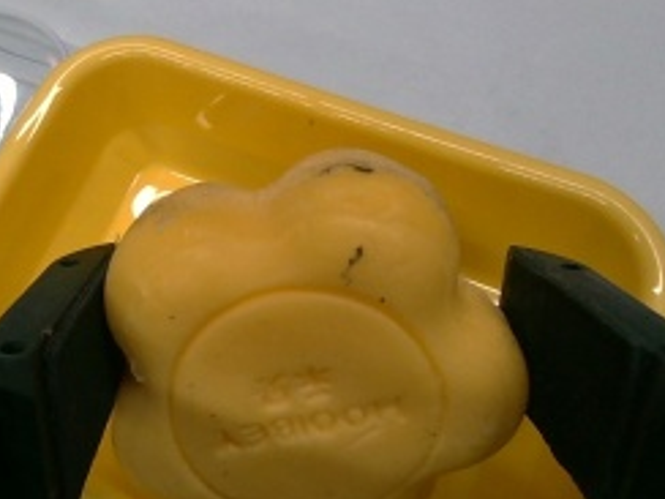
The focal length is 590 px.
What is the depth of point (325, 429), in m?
0.074
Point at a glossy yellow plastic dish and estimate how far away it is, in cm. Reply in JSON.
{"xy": [151, 118], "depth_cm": 13.6}
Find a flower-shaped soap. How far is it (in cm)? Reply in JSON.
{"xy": [328, 380], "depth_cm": 7.3}
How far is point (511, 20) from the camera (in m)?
0.168
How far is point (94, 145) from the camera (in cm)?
13.3
